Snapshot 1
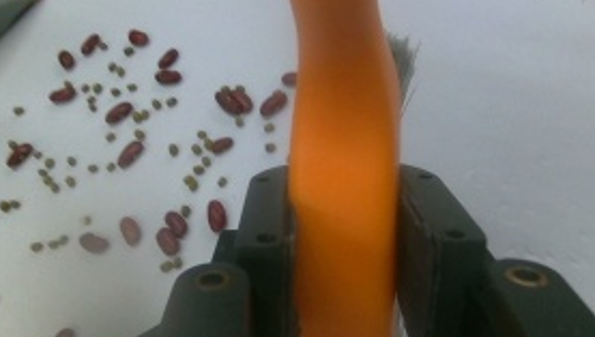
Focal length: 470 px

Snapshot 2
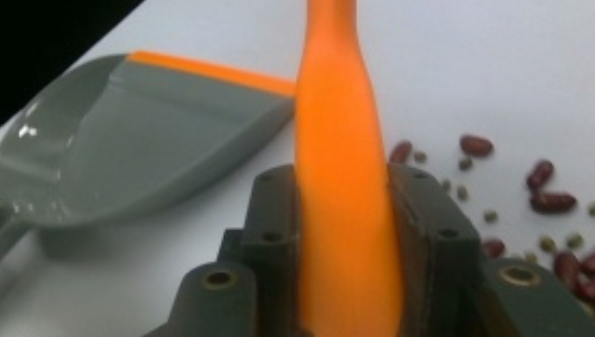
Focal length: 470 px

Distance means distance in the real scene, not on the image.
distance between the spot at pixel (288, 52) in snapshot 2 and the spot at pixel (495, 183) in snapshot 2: 6.4 in
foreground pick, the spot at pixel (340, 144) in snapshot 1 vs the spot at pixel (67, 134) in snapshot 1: the spot at pixel (340, 144) in snapshot 1
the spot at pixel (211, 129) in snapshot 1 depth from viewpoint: 9.8 in
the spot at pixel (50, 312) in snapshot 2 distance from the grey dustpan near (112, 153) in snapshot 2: 4.0 in
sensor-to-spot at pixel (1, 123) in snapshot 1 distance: 11.1 in
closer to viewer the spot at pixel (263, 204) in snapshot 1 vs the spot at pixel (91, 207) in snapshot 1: the spot at pixel (263, 204) in snapshot 1
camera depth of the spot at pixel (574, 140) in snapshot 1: 8.2 in
